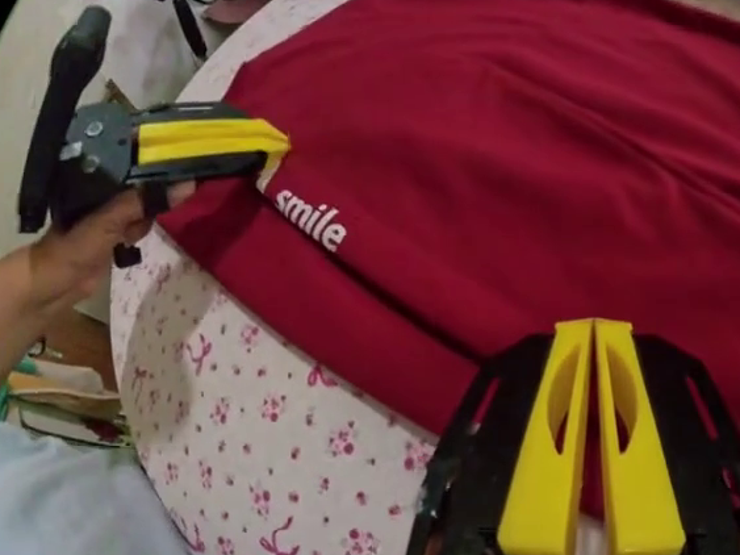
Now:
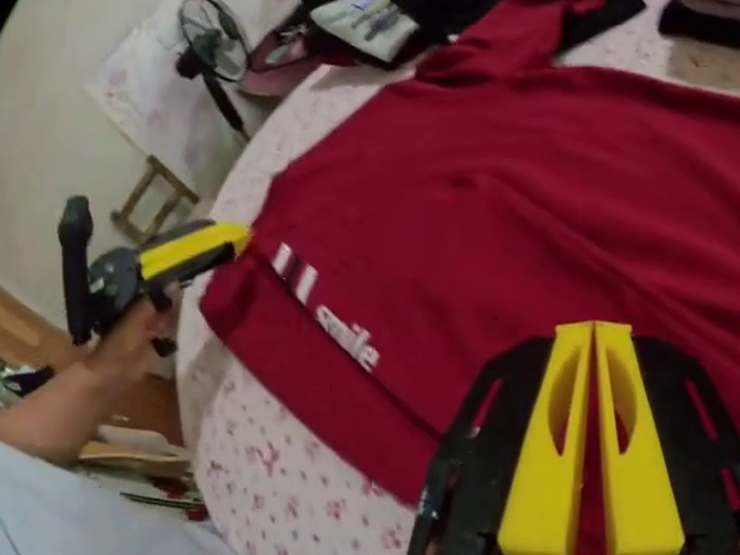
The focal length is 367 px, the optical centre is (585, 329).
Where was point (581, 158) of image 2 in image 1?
[586, 50]
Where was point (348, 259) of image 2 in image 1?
[320, 133]
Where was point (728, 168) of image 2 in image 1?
[734, 77]
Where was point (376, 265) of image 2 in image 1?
[352, 130]
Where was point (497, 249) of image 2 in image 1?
[494, 114]
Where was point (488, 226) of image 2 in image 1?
[484, 95]
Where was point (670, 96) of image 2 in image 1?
[677, 13]
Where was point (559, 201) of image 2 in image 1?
[564, 80]
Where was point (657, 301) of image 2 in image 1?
[671, 172]
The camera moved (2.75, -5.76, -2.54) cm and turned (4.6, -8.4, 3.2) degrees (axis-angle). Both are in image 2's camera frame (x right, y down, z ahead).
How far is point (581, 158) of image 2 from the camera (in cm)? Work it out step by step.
Same point in image 1: (586, 50)
Lens distortion: too large to triangulate
Depth ≈ 27.3 cm
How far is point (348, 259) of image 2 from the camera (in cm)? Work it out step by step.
Same point in image 1: (320, 133)
Lens distortion: too large to triangulate
Depth ≈ 25.8 cm
